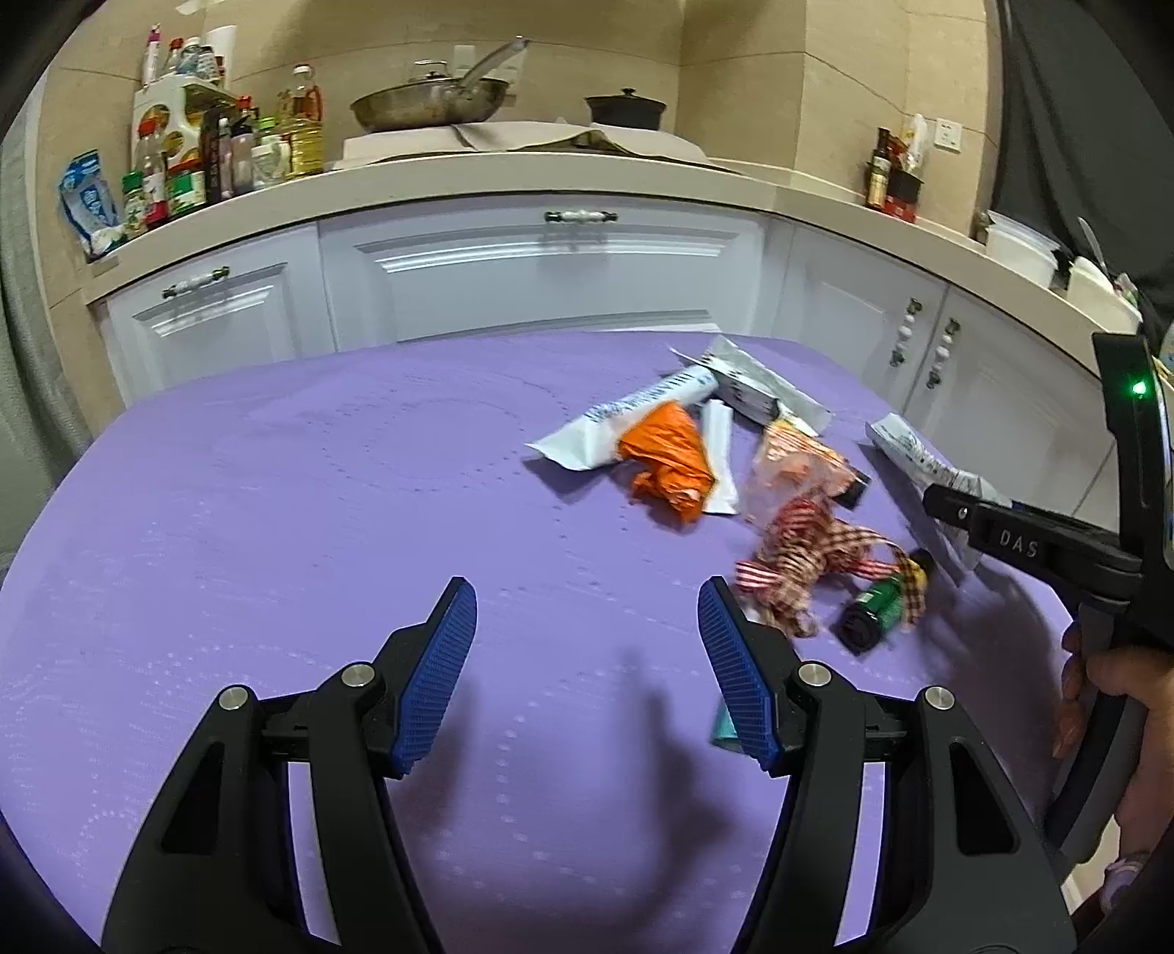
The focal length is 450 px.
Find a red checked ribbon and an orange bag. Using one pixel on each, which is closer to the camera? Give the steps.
Red checked ribbon: at (805, 541), depth: about 18.2 cm
Orange bag: at (666, 439), depth: about 21.9 cm
Depths: 18.2 < 21.9
Closer to the camera: red checked ribbon
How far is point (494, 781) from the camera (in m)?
0.123
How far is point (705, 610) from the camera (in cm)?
11.2
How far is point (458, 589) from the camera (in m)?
0.108
